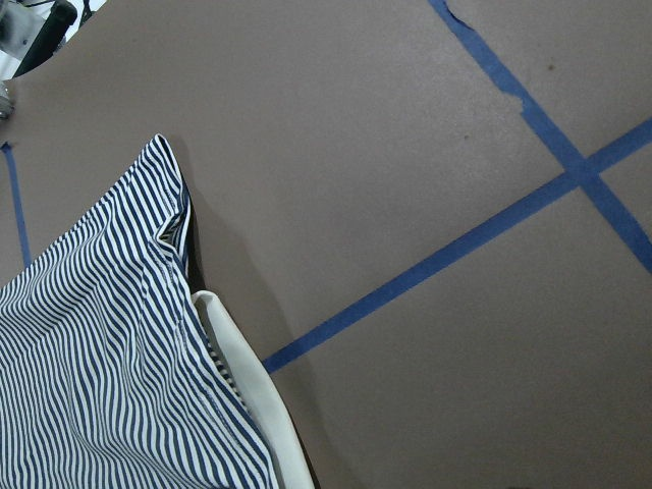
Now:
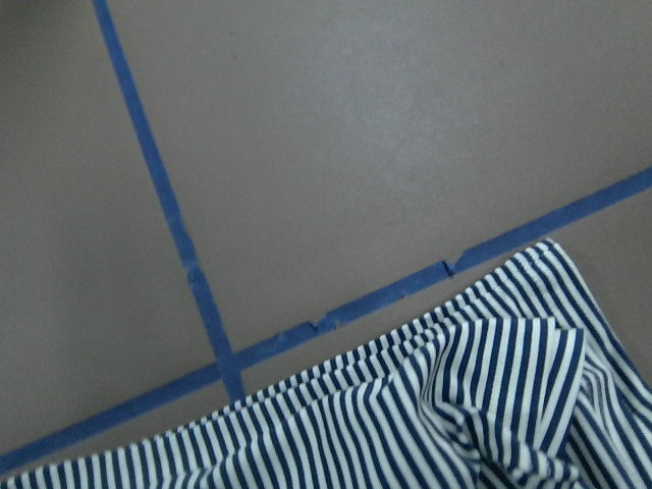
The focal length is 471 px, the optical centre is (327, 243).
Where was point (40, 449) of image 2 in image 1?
out of view
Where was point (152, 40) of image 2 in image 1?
[41, 221]
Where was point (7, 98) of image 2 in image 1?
out of view
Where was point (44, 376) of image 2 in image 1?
out of view
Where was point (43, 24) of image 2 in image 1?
out of view
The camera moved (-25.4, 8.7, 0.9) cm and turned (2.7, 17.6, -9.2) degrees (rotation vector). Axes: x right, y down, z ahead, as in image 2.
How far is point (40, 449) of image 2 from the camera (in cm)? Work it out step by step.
In image 1: out of view, so can't triangulate
Depth by eye: about 24.6 cm
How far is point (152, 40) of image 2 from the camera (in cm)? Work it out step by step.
In image 1: (41, 221)
Lens distortion: small
Corrected for the turn = (41, 221) rotated by (-2.7, -17.6, 9.2) degrees = (-201, 168)
Disparity in x = -201 - 152 = -353 px
Pixels from centre = -201 - 327 = -528 px
Depth = (focal length * move right - pixels from centre * move ahead) / disparity = (471 * (-25.4) - (-528) * 0.9) / (-353) = (-11963.4 - (-475.2)) / (-353) = -11488.2 / (-353) = 32.5 cm
